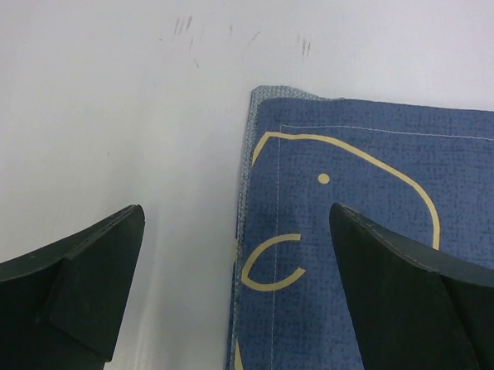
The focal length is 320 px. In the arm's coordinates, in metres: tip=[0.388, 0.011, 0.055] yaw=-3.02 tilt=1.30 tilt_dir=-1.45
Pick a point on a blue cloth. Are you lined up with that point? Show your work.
Blue cloth: at (433, 151)
Going straight down, the gripper lands at: (235, 232)
Gap right in the picture ≈ 0.120 m
Gap up in the picture ≈ 0.049 m
Picture right, in the arm's axes = (cos(yaw), sin(yaw)) = (cos(-3.02), sin(-3.02)) = (-0.993, -0.121)
Picture up, in the arm's axes = (-sin(yaw), cos(yaw)) = (0.121, -0.993)
Move = gap right · picture right + gap up · picture up = 0.120 · (-0.993, -0.121) + 0.049 · (0.121, -0.993) = (-0.113, -0.063) m
New position = tip + move = (0.388, 0.011) + (-0.113, -0.063) = (0.275, -0.052) m
Distance to move = √((-0.113)² + (-0.063)²) = 0.129 m
Lined up (within 0.02 m)? 0.129 ≥ 0.02, so no
